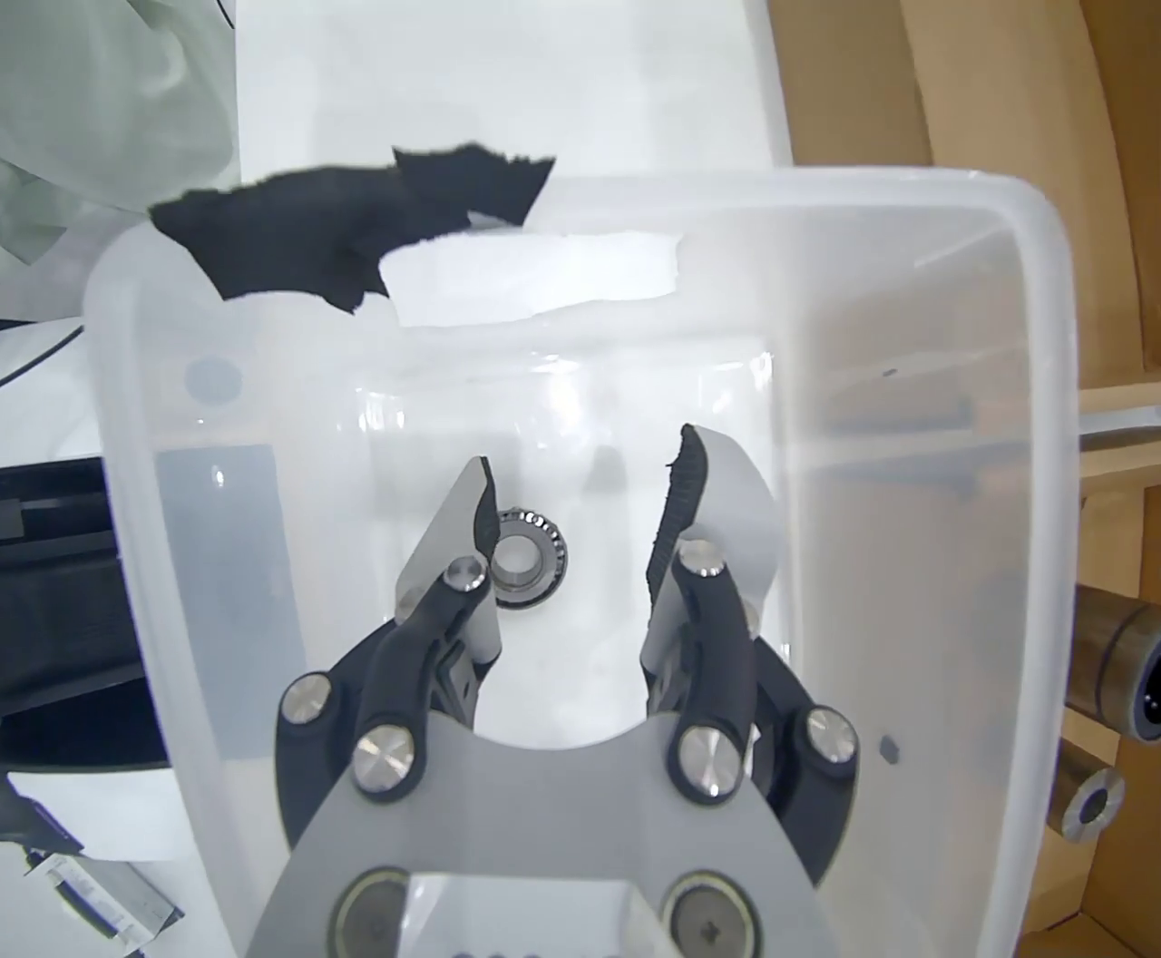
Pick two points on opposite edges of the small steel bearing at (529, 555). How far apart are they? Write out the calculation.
Physical size ~ 3.6 cm
Opposite edges: (522, 608), (536, 514)
Size in the image = sqrt((536 - 522)**2 + (608 - 514)**2) = 95 px
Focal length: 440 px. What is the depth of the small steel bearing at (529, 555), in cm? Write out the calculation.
Depth = focal length * physical size / size in the image = 440 * 3.6 / 95 = 16.7 cm
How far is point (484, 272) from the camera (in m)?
0.099
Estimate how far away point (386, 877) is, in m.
0.047
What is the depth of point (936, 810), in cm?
11.8
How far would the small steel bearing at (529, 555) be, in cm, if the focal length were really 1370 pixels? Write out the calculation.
Depth = focal length * physical size / size in the image = 1370 * 3.6 / 95 = 51.9 cm
